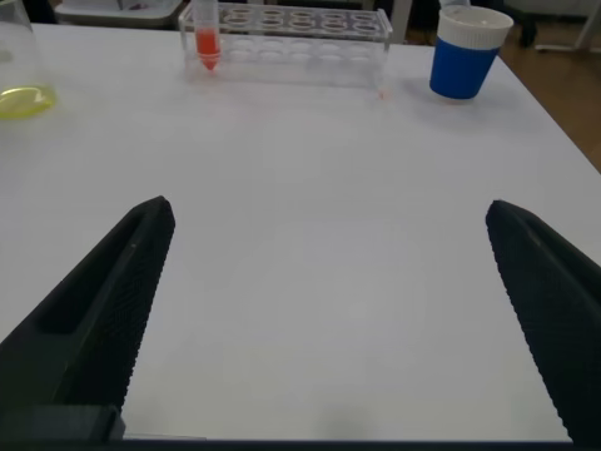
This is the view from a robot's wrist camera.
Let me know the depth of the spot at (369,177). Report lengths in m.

0.377

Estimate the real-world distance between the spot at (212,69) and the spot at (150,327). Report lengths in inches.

14.0

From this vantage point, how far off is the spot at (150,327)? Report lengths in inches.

9.9

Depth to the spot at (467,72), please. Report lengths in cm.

45.6

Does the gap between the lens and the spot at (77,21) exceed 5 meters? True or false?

False

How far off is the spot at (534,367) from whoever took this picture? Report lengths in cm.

24.6

